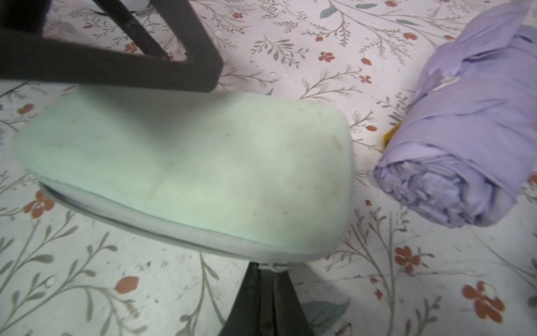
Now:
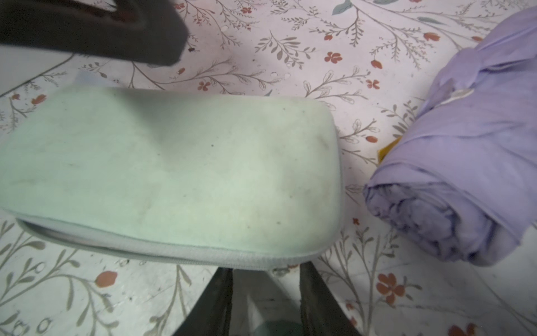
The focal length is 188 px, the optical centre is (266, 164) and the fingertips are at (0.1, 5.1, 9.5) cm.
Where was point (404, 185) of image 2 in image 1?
[414, 161]
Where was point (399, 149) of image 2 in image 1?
[404, 130]
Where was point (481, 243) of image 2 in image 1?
[484, 205]
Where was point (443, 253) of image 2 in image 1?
[452, 219]
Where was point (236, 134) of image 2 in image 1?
[251, 127]
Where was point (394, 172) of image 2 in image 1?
[405, 150]
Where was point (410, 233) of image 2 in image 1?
[421, 205]
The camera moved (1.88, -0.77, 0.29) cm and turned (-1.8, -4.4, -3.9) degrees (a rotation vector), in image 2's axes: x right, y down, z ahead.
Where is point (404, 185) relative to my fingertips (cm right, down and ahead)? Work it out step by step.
Match in image 1: (414, 161)
Lens distortion: small
With the camera's turn undone = (414, 161) rotated by (1.8, 4.4, 3.9) degrees = (439, 166)
Parallax in x = 439 - 404 = 35 px
Pixels from centre = 439 - 266 = 173 px
Depth = (focal length * move right - pixels from centre * move ahead) / parallax = (188 * 1.88 - 173 * 0.29) / 35 = (353.44 - 50.17) / 35 = 303.27 / 35 = 8.7 cm
Right of the camera = (x - centre x) * depth / focal length = (404 - 266) * 8.7 / 188 = 6.4 cm
Down from the camera = (y - centre y) * depth / focal length = (185 - 164) * 8.7 / 188 = 1.0 cm
From the fingertips = (right, down, depth) - fingertips = (6.4, 1.0, 8.7) - (0.1, 5.1, 9.5) = (6.3, -4.1, -0.8) cm
Between the fingers? no
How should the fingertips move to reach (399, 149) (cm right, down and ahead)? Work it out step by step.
Match in image 1: (404, 130)
Lens distortion: small
With the camera's turn undone = (404, 130) rotated by (1.8, 4.4, 3.9) degrees = (431, 132)
Parallax in x = 431 - 399 = 32 px
Pixels from centre = 431 - 266 = 165 px
Depth = (focal length * move right - pixels from centre * move ahead) / parallax = (188 * 1.88 - 165 * 0.29) / 32 = (353.44 - 47.85) / 32 = 305.59 / 32 = 9.5 cm
Right of the camera = (x - centre x) * depth / focal length = (399 - 266) * 9.5 / 188 = 6.7 cm
Down from the camera = (y - centre y) * depth / focal length = (149 - 164) * 9.5 / 188 = -0.8 cm
From the fingertips = (right, down, depth) - fingertips = (6.7, -0.8, 9.5) - (0.1, 5.1, 9.5) = (6.6, -5.9, 0.0) cm
Between the fingers? no
